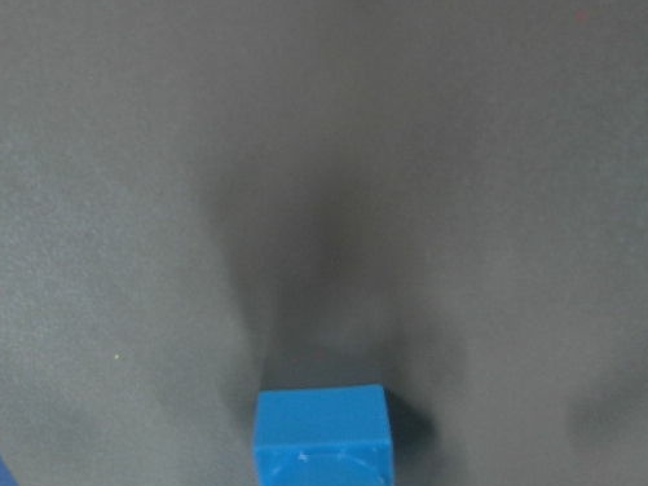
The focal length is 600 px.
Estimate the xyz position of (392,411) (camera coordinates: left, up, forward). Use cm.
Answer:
(-1.5, -3.6, 13.1)

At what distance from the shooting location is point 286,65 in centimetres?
9.7

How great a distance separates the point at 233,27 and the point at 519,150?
0.052 meters

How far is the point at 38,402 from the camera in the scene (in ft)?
0.428

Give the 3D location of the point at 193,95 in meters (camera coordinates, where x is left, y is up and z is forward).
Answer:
(0.022, 0.025, 0.100)

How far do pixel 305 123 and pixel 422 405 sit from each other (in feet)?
0.219

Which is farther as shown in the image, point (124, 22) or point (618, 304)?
point (618, 304)

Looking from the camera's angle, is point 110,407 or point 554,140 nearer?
point 554,140

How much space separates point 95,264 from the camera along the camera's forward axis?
0.376 ft

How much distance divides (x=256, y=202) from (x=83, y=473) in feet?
0.272

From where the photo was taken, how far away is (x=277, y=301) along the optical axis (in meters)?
0.118

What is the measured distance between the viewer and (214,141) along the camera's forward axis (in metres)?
0.103

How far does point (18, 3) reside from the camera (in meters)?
0.093

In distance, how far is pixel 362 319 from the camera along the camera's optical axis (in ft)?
0.394

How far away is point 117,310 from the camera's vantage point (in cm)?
11.9

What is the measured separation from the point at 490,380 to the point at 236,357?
0.175 ft

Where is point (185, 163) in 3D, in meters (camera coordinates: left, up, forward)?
(0.024, 0.014, 0.105)

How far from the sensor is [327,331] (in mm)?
121

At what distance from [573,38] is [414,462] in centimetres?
9.5

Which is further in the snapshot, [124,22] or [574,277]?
[574,277]

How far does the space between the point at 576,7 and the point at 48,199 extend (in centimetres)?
9.5
